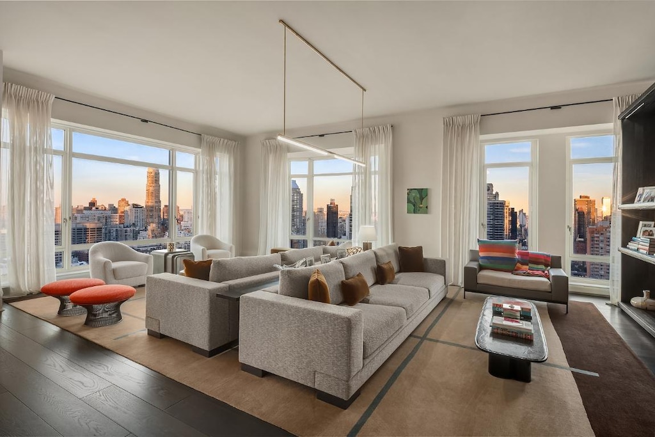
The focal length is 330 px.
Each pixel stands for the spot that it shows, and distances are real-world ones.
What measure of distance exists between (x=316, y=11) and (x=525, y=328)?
10.7ft

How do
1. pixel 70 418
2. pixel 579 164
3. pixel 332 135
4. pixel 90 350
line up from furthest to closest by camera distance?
pixel 332 135 → pixel 579 164 → pixel 90 350 → pixel 70 418

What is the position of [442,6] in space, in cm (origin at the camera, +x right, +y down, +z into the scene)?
(102, -188, 291)

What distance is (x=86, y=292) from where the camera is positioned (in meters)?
3.47

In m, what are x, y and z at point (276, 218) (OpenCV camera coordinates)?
(-1.20, 0.00, 7.62)

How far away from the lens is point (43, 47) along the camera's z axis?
376 cm

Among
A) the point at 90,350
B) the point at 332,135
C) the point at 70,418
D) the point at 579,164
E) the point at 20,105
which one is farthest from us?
the point at 332,135

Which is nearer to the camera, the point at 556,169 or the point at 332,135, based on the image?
the point at 556,169

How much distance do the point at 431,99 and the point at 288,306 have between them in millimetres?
4410

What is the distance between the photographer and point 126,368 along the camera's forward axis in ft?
8.59

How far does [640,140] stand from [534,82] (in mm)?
1495

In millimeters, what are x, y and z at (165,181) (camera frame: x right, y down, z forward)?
(-3390, -776, 6836)

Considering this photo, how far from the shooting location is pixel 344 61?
3980 mm

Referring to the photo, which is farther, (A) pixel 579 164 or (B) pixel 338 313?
(A) pixel 579 164

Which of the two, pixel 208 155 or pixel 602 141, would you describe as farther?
pixel 208 155

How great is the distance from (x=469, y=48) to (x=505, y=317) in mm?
2860

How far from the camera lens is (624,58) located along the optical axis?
381 centimetres

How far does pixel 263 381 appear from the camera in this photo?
2457 mm

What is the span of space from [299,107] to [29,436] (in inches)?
207

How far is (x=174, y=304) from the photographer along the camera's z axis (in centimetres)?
308

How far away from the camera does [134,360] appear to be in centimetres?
275

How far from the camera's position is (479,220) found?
5875 millimetres

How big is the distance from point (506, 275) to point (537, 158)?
2.33 m
